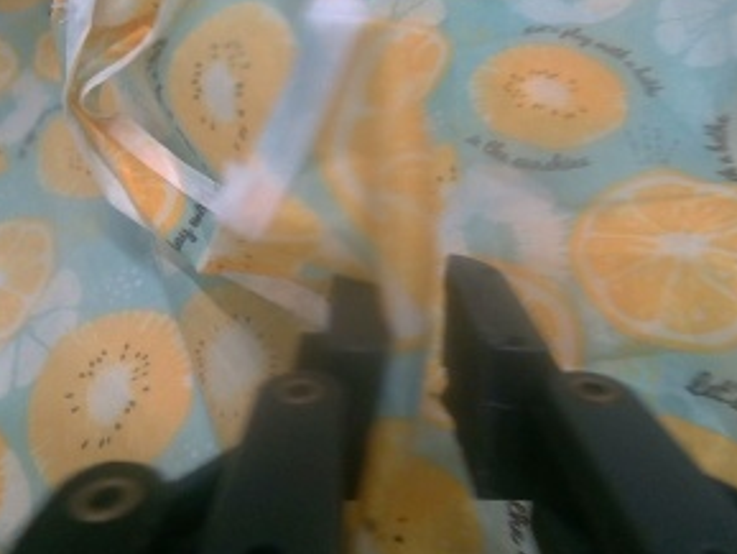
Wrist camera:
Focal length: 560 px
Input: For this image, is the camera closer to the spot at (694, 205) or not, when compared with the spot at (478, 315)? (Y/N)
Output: N.
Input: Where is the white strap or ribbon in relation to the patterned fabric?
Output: The white strap is on top of the patterned fabric.
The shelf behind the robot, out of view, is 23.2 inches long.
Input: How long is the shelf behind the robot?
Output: The shelf behind the robot is 23.2 inches long.
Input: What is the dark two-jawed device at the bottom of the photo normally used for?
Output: Gripping and picking up objects.
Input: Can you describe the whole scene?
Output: A dark gripper reaches in from the bottom of the photo over a light blue-green fabric printed with yellow and orange fruit slices and small dark lettering. The fabric is wrinkled and folded towards the upper left, where there are pale strips like straps or edging. Parts of the picture are blurry.
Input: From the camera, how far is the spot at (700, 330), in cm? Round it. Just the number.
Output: 13
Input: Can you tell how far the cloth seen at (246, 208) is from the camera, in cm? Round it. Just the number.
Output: 14
